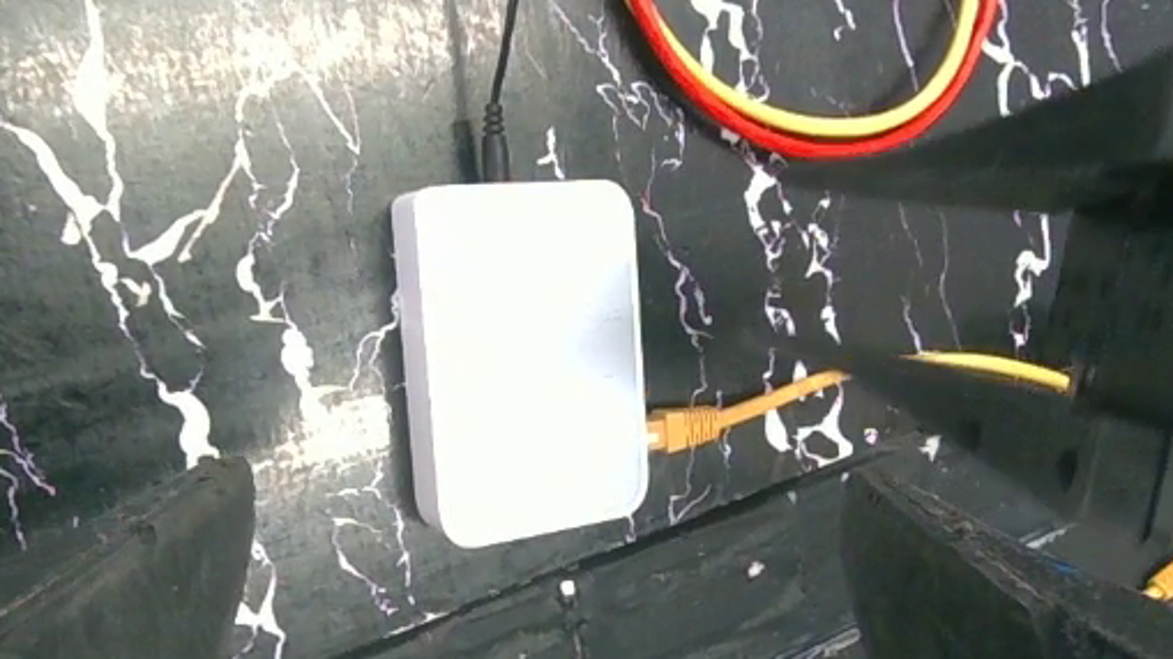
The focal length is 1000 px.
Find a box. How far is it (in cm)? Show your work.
Location: (521, 362)
Endpoints: (509, 184), (530, 538)
Span in the image = √((530 − 509)² + (538 − 184)²) = 355 px
True span ≈ 10.3 cm
Distance from the camera = focal length × true span / span in the image = 1000 × 10.3 / 355 = 29.0 cm
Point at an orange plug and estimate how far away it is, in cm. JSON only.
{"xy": [704, 420], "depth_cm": 33.3}
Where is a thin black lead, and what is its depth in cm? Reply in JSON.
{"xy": [487, 153], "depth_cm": 30.2}
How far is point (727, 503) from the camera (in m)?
0.36
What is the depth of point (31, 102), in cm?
24.8
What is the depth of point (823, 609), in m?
0.38
